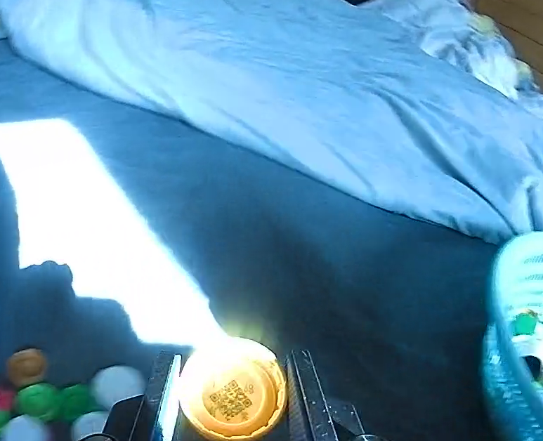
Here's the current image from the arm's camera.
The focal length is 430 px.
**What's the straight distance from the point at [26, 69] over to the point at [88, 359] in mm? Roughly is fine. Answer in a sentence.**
The estimated distance from the point at [88, 359] to the point at [26, 69] is 740 mm.

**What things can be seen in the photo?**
The photo shows gripper fingers, several colored caps, a teal basket, a light blue cloth and a dark surface with a patch of sunlight.

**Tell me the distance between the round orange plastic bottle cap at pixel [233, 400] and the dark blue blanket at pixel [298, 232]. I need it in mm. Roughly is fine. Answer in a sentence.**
The round orange plastic bottle cap at pixel [233, 400] and the dark blue blanket at pixel [298, 232] are 419 mm apart.

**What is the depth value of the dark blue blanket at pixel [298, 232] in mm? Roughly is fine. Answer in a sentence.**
Judging by eye, the dark blue blanket at pixel [298, 232] is 520 mm from the camera.

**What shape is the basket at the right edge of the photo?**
The part of the basket in view has a rounded, curved shape.

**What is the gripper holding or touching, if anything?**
There is an orange-yellow bottle cap between the gripper's fingers, and it looks like it is being held.

